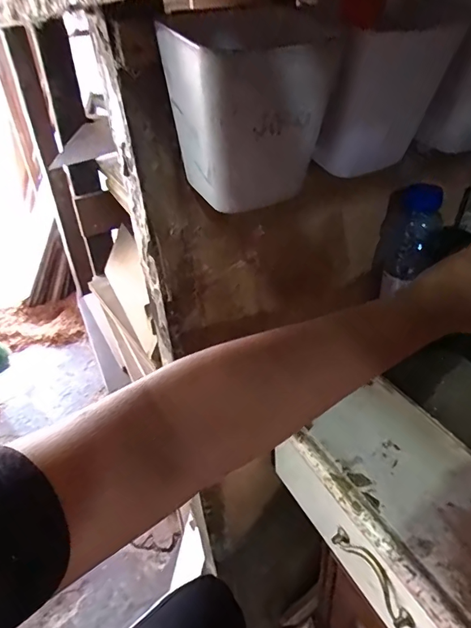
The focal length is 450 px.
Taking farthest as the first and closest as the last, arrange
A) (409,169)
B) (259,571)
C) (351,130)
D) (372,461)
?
1. (259,571)
2. (409,169)
3. (372,461)
4. (351,130)

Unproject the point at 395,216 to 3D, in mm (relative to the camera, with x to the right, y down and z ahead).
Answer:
(191, -115, 537)

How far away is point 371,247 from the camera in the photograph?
22.09 inches

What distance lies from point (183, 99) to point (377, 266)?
33.3 cm

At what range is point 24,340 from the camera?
203.2cm

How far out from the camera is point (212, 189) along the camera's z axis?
356 millimetres

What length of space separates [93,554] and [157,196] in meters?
0.28

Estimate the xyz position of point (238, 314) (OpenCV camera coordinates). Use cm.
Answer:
(0.4, 0.0, 52.3)

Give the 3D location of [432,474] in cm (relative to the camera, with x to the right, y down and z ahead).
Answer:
(19.8, 16.2, 45.6)

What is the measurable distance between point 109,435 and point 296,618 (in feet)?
2.94

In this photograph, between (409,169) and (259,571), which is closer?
(409,169)

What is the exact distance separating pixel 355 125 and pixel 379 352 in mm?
187

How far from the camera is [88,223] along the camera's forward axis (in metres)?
0.94

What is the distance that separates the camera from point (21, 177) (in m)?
2.42

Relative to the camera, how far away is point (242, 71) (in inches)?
11.09

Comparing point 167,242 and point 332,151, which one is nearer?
point 332,151

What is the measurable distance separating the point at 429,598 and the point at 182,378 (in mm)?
280

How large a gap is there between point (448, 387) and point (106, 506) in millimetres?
433

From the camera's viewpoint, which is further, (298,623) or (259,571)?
(298,623)

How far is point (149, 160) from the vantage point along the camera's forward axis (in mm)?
377

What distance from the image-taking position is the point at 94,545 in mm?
267

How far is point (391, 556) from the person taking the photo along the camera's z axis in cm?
40.4

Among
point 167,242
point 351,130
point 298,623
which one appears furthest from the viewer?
point 298,623
